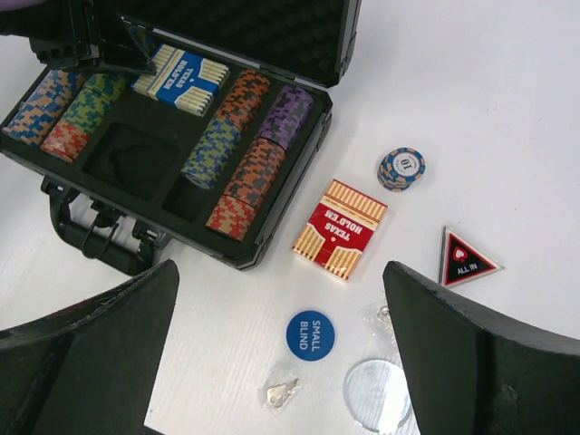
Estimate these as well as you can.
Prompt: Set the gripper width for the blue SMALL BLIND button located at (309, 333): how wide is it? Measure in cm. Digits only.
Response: 5

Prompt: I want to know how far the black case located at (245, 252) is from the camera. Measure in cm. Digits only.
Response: 33

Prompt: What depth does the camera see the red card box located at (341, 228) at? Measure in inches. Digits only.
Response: 14

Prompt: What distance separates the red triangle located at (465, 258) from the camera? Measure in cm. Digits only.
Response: 36

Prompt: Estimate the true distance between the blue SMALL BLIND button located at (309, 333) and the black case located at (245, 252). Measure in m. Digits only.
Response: 0.11

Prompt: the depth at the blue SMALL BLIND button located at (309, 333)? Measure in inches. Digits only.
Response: 14

